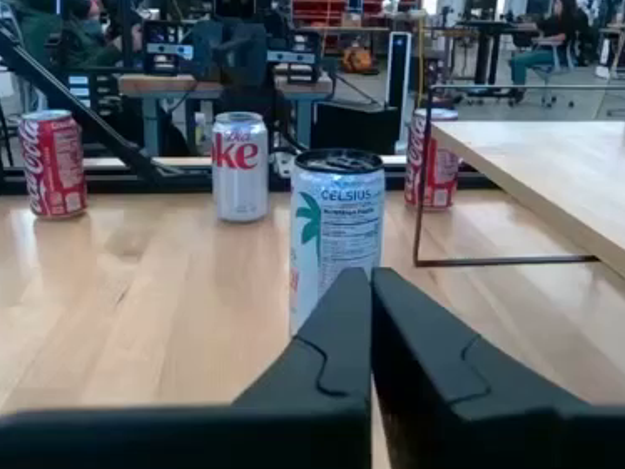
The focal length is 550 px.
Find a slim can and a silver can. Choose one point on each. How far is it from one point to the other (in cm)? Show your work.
Slim can: pixel (49, 131), depth ≈ 60.8 cm
Silver can: pixel (238, 147), depth ≈ 60.7 cm
Difference across the image ≈ 21.4 cm
Depth difference = 60.8 − 60.7 = 0.1 cm
Straight-line distance = √(difference across the image² + depth difference²) = √(21.4² + 0.1²) = 21.4 cm
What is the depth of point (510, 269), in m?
0.546
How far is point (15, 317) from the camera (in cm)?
44.4
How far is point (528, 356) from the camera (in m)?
0.406
